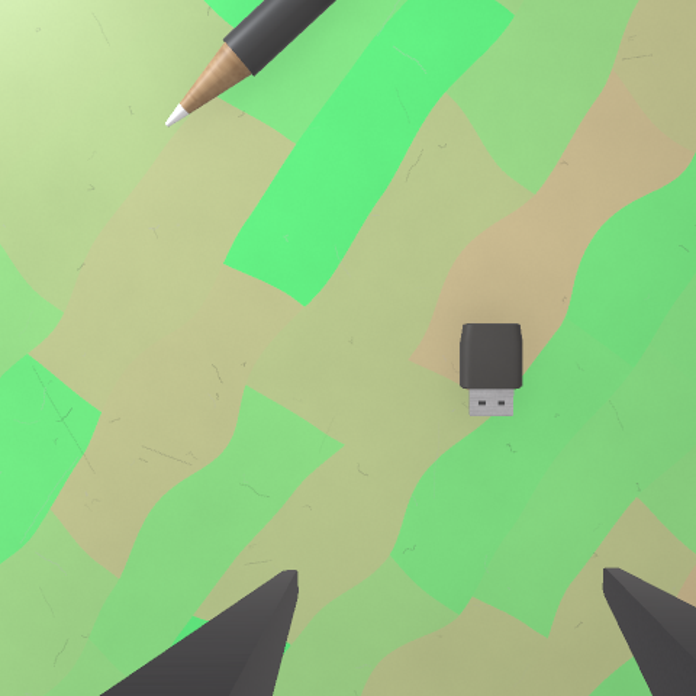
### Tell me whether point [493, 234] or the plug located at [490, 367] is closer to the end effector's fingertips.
plug located at [490, 367]

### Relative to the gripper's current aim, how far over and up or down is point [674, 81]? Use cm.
7.3 to the right, 13.6 up

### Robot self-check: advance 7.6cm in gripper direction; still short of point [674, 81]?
No

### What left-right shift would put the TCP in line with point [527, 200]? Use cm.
2.7 to the right

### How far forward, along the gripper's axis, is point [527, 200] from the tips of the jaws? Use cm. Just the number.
5.7

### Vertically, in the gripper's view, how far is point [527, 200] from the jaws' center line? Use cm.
9.9 up

